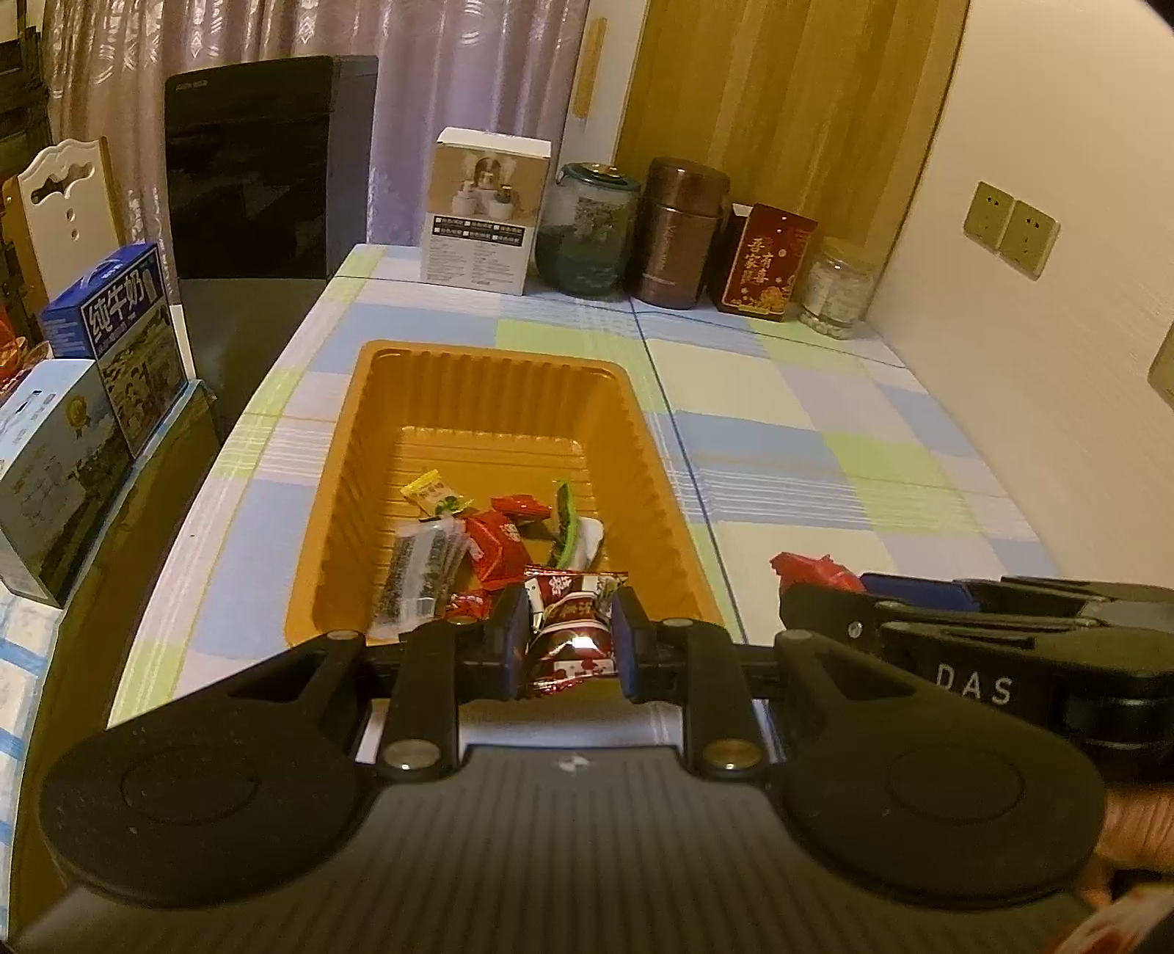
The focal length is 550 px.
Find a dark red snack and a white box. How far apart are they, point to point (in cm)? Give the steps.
Dark red snack: pixel (499, 555), depth ~ 32.7 cm
White box: pixel (486, 183), depth ~ 56.6 cm
Difference across the image ~ 37.9 cm
Depth difference = 56.6 - 32.7 = 23.9 cm
Straight-line distance = sqrt(difference across the image**2 + depth difference**2) = sqrt(37.9**2 + 23.9**2) = 44.8 cm
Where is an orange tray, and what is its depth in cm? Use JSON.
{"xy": [503, 422], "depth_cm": 44.9}
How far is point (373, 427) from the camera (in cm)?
37.4
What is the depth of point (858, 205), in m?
0.73
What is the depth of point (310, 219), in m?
0.74
